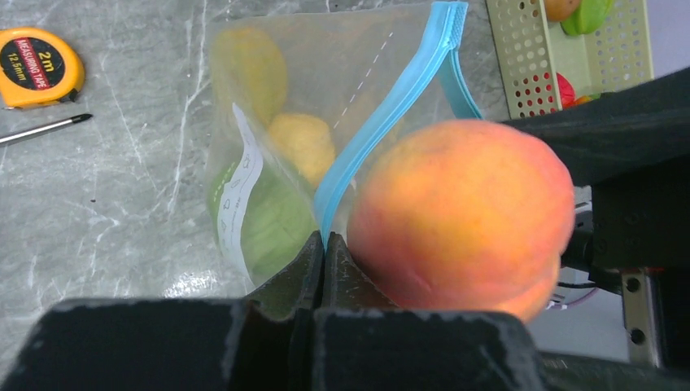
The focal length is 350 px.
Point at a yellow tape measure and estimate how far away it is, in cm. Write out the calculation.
Position in the image: (41, 76)
Endpoints: (42, 30), (42, 105)
Apparent size = 105 - 30 = 75 px
Actual size ≈ 5.7 cm
Distance from the camera = focal length · actual size / apparent size = 350 · 5.7 / 75 = 26.6 cm
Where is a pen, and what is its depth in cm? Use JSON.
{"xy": [61, 124], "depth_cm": 29.3}
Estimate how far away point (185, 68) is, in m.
0.331
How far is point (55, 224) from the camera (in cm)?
30.1
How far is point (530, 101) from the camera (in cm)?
47.1
